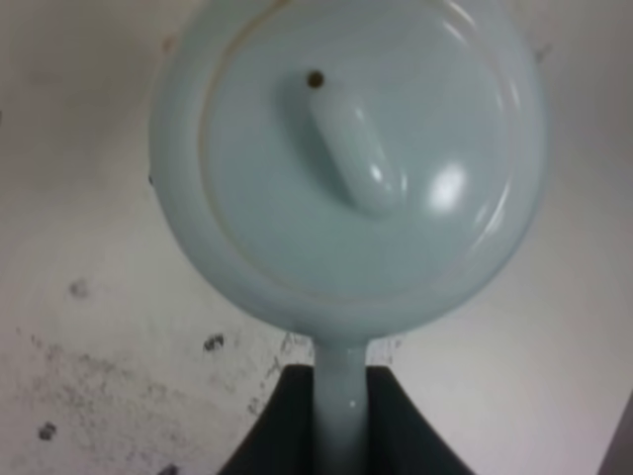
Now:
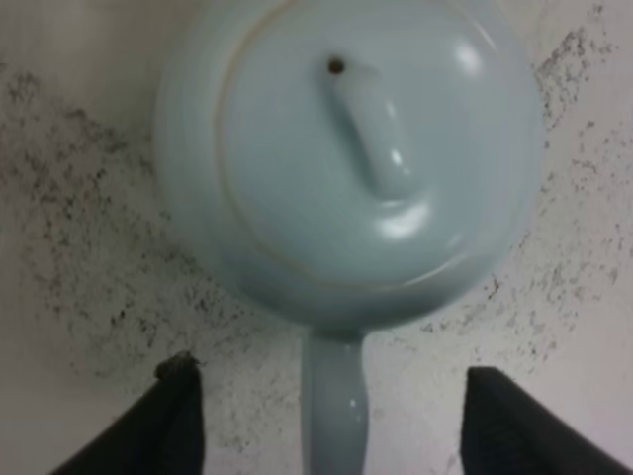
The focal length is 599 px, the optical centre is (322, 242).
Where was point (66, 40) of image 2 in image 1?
[72, 325]
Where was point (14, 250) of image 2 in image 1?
[70, 440]
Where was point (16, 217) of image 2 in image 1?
[67, 422]
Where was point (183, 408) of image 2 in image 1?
on the gripper
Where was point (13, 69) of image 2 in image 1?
[47, 348]
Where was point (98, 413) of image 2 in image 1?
out of view
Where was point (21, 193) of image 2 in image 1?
[66, 409]
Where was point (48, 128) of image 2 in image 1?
[73, 372]
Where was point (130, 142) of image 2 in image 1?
[117, 366]
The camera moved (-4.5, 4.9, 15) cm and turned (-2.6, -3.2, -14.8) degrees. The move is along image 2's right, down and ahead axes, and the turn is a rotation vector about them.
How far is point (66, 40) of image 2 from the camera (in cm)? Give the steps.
Same point in image 1: (72, 325)
Lens distortion: small
Without the rotation = (72, 325) rotated by (2.6, 3.2, 14.8) degrees = (102, 236)
Shift in y = 236 − 40 = 196 px
Pixels from centre = 236 − 242 = -6 px
Depth = (focal length × move down − pixels from centre × move ahead) / shift = (599 × 4.9 − (-6) × 15) / 196 = (2935.1 − (-90)) / 196 = 3025.1 / 196 = 15.4 cm
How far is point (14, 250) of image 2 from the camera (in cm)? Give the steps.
Same point in image 1: (70, 440)
Lens distortion: small
Without the rotation = (70, 440) rotated by (2.6, 3.2, 14.8) degrees = (74, 342)
Shift in y = 342 − 250 = 92 px
Pixels from centre = 342 − 242 = 100 px
Depth = (focal length × move down − pixels from centre × move ahead) / shift = (599 × 4.9 − 100 × 15) / 92 = (2935.1 − 1500) / 92 = 1435.1 / 92 = 15.6 cm
